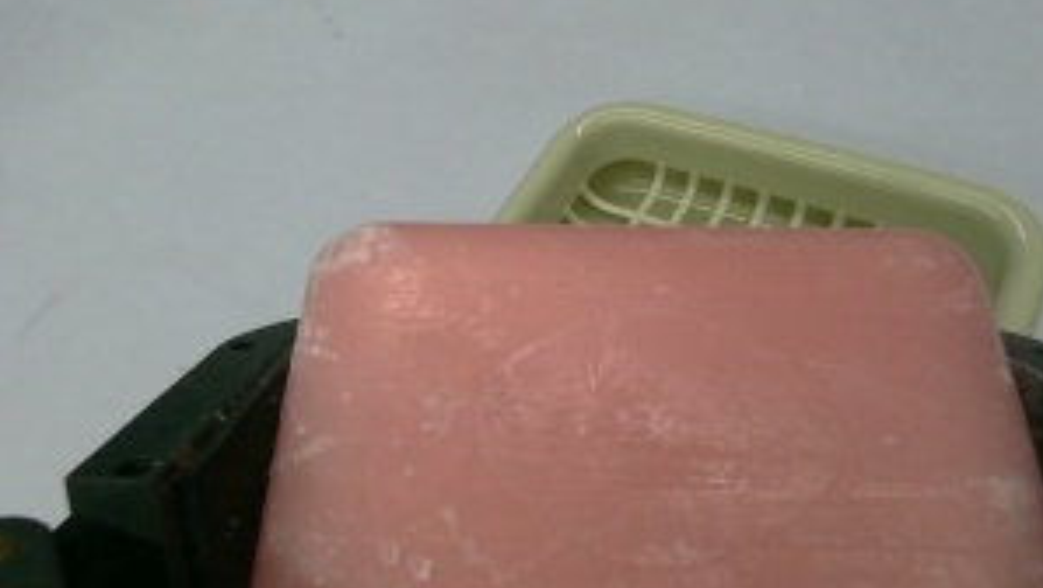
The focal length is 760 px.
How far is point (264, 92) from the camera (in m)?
0.296
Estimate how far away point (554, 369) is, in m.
0.073
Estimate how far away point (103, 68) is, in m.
0.332
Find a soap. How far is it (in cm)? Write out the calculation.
Pixel: (659, 502)
Endpoints: (272, 477), (1042, 486)
Apparent span = sqrt((1042 - 272)^2 + (486 - 477)^2) = 770 px
Real span ≈ 7.1 cm
Distance = focal length * real span / apparent span = 760 * 7.1 / 770 = 7.0 cm
